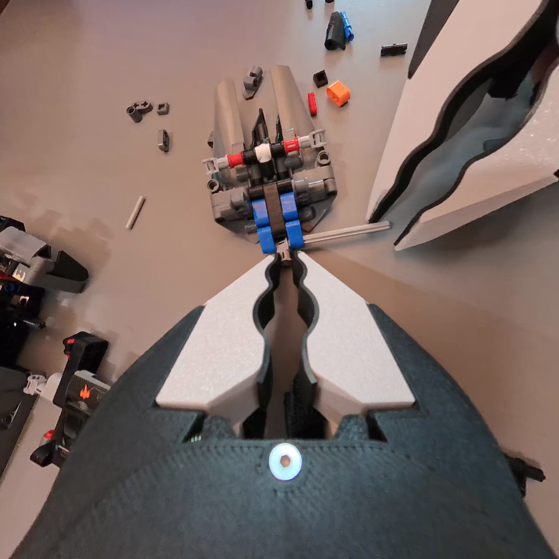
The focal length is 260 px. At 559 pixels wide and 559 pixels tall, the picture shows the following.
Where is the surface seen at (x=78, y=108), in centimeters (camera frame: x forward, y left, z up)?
(21.5, 16.0, 13.7)

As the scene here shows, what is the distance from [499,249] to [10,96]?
0.39 m

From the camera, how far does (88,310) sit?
0.17 meters

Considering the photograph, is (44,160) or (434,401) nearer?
(434,401)

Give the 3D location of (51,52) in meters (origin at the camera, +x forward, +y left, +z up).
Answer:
(0.237, 0.199, 0.199)

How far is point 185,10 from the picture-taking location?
0.717ft

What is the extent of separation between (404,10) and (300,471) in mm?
271

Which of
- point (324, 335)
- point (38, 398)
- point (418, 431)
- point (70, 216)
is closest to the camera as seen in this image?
point (418, 431)

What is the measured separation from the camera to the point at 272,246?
146mm

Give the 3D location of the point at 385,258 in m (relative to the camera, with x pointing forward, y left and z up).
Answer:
(0.144, -0.060, 0.012)

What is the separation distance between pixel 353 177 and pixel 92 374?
0.19 m

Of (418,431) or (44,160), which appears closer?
(418,431)

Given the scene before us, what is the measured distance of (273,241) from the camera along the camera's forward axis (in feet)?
0.48

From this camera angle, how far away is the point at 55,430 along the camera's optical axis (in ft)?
0.45

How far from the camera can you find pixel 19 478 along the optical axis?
154mm

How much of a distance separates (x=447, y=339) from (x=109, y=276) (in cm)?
20.4

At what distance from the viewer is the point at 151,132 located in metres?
0.20

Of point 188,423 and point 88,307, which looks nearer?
point 188,423

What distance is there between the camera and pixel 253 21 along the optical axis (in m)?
0.20

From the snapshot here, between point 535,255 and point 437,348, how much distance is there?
0.230 feet

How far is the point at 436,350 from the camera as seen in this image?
0.13 meters

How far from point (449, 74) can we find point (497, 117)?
8.5 cm

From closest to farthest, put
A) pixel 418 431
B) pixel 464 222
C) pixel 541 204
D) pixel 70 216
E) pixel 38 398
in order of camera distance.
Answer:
pixel 418 431
pixel 464 222
pixel 541 204
pixel 38 398
pixel 70 216
